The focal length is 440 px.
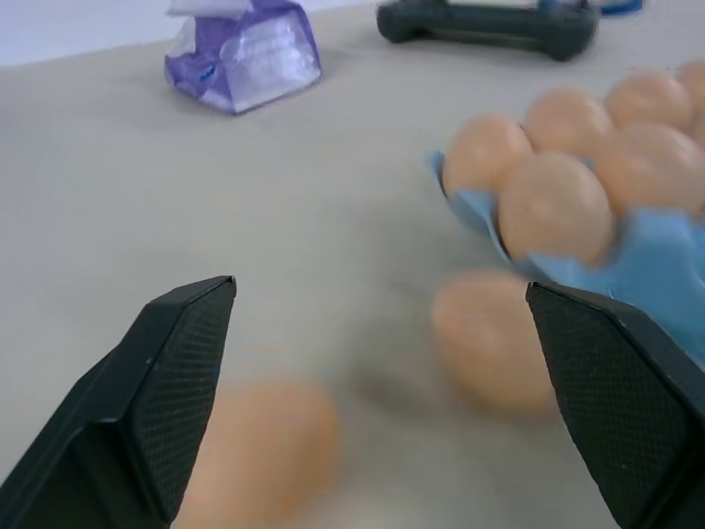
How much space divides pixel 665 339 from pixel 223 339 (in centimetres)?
8.2

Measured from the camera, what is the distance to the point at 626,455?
66 millimetres

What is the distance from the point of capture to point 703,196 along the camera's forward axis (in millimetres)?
157

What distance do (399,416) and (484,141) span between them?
0.406 feet

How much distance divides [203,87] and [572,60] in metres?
0.337

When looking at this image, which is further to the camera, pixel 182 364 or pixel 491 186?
pixel 491 186

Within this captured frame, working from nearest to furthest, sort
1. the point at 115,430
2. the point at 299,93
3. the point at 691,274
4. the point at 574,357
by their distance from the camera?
the point at 115,430 < the point at 574,357 < the point at 691,274 < the point at 299,93

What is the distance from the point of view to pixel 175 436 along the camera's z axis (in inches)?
2.67

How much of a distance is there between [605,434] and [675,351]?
0.058 feet

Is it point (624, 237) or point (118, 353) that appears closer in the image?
point (118, 353)

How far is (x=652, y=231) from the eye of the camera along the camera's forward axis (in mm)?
147

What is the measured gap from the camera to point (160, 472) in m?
0.063

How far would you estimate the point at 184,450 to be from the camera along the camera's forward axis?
0.071 metres

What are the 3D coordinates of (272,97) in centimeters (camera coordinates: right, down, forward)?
(-6.8, -14.4, 37.0)

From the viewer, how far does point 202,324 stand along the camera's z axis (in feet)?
0.264

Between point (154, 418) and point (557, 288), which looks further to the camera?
point (557, 288)

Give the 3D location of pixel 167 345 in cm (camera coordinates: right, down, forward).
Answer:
(-2.8, 1.2, 6.6)

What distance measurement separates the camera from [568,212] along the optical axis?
15.4cm

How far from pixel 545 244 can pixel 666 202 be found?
47mm

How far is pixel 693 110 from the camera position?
19.9 cm

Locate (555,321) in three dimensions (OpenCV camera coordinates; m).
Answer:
(0.042, 0.011, 0.089)

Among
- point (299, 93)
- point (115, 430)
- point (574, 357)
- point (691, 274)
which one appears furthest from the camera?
point (299, 93)

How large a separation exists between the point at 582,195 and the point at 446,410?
91mm
